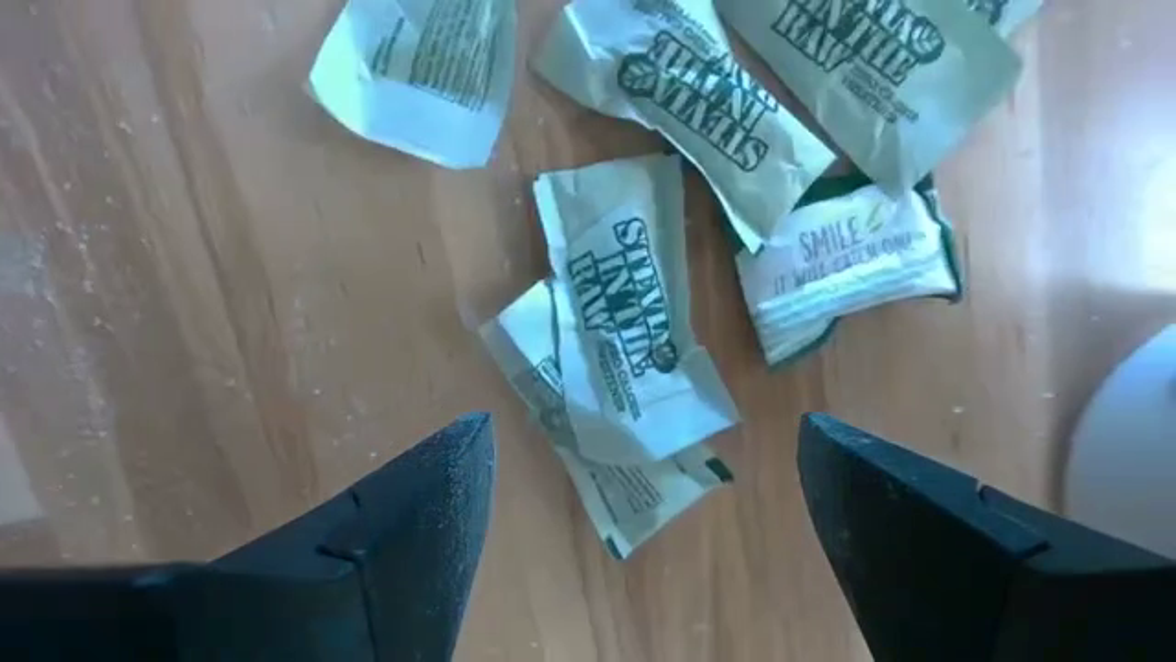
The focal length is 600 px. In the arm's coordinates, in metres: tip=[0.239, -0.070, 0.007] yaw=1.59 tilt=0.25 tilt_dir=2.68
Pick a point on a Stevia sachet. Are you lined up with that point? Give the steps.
Stevia sachet: pixel (616, 313)
Where the gripper would land: (642, 416)
Gap right in the picture ≈ -0.006 m
Gap up in the picture ≈ 0.021 m
Picture right, in the arm's axes = (cos(yaw), sin(yaw)) = (cos(1.59), sin(1.59)) = (-0.019, 1.000)
Picture up, in the arm's axes = (-sin(yaw), cos(yaw)) = (-1.000, -0.019)
Move = gap right × picture right + gap up × picture up = -0.006 × (-0.019, 1.000) + 0.021 × (-1.000, -0.019) = (-0.021, -0.006) m
Goal = tip + move = (0.239, -0.070) + (-0.021, -0.006) = (0.218, -0.076) m
Length of the move = √((-0.021)² + (-0.006)²) = 0.022 m
Lined up (within 0.02 m)? 0.022 ≥ 0.02, so no
